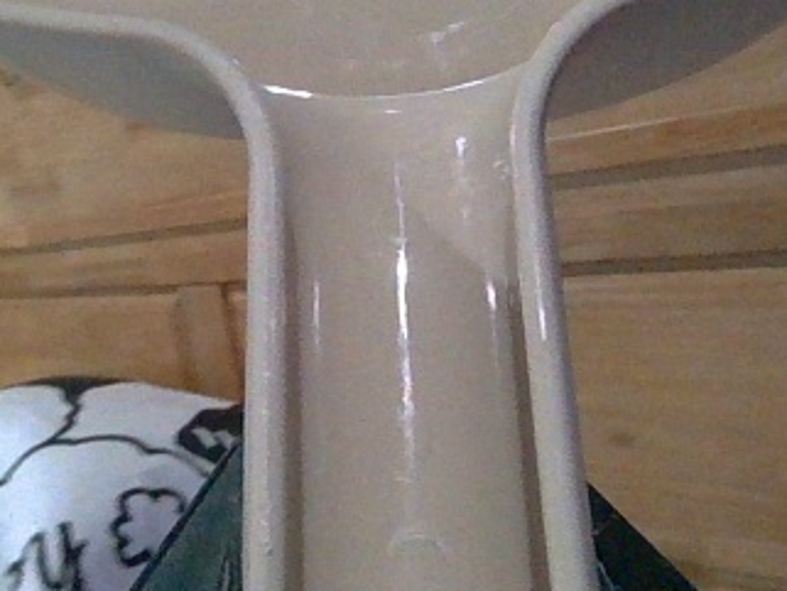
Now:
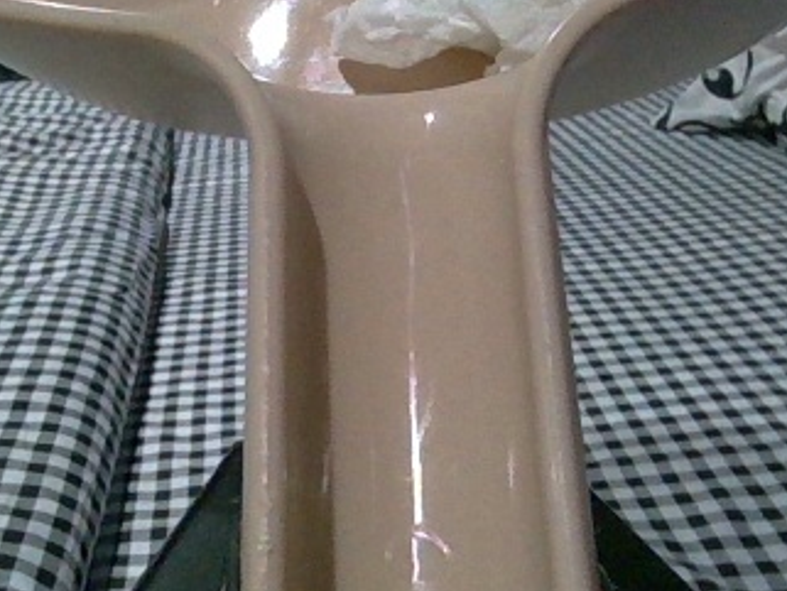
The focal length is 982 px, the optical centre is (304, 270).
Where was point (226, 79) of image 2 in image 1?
moved
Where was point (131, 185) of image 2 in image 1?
hidden
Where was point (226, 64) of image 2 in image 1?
moved
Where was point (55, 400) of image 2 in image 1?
out of view
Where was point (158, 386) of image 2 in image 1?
out of view
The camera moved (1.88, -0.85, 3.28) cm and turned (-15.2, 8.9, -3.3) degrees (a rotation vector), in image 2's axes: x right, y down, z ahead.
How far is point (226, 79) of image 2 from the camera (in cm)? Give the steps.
Match in image 1: it moved, so can't triangulate
Estimated depth ≈ 9.5 cm
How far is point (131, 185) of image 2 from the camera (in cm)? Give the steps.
Match in image 1: hidden, so can't triangulate
Estimated depth ≈ 100.6 cm
